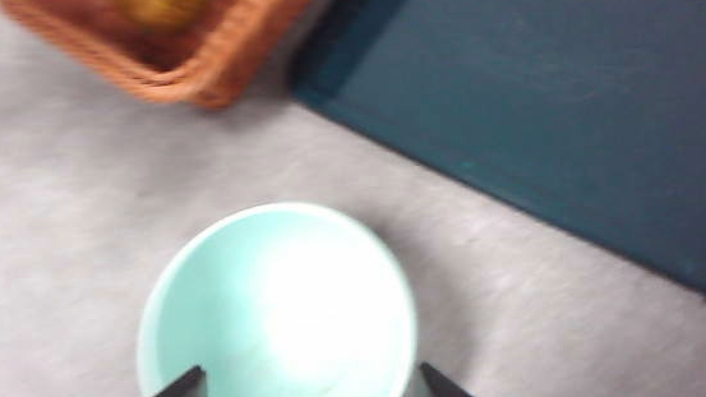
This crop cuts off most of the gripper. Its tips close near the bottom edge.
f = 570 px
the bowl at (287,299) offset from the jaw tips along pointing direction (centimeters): 17.4
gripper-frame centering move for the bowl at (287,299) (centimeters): 1.1 left, 6.7 down
